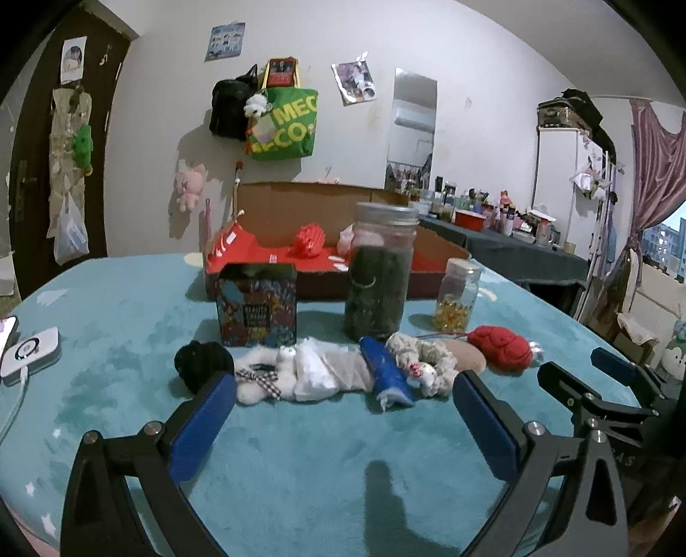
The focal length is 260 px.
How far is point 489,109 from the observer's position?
4.170 feet

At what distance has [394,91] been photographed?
115.2 cm

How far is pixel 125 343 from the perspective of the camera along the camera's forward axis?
18.5 cm

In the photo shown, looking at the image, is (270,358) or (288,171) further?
(288,171)

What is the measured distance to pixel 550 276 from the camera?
42.00 inches

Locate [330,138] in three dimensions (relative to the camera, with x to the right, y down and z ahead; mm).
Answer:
(-72, -849, 1220)

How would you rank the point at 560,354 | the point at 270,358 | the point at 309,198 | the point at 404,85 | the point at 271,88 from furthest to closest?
the point at 404,85
the point at 271,88
the point at 309,198
the point at 560,354
the point at 270,358

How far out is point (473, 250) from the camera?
0.892m

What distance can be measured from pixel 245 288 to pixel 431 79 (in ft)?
5.748

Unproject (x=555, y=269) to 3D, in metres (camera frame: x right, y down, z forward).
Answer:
(1.122, -0.148, 1.061)

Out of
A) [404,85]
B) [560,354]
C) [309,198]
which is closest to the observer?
[560,354]

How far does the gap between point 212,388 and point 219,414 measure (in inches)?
0.44

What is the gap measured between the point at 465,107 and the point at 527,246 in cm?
104.1

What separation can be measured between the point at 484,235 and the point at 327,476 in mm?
1149

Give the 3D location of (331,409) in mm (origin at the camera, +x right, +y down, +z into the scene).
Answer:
(-8, 75, 164)

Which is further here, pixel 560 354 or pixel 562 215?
pixel 562 215

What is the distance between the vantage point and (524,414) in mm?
157

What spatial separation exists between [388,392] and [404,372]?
0.028 metres

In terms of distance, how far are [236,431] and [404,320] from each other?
21.2 cm

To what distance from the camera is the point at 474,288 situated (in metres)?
0.255

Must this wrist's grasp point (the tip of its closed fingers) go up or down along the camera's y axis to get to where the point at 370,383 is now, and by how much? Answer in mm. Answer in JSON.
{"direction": "down", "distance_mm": 27}

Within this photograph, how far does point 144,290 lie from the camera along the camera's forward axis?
29.3 cm

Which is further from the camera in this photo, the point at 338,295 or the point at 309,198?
the point at 309,198

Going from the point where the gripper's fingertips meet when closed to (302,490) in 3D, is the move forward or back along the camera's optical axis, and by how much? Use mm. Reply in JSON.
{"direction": "back", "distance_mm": 24}

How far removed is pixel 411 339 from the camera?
0.227m

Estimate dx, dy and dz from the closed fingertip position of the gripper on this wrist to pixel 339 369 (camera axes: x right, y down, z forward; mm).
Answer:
(-3, 16, 51)

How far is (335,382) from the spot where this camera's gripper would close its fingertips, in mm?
47
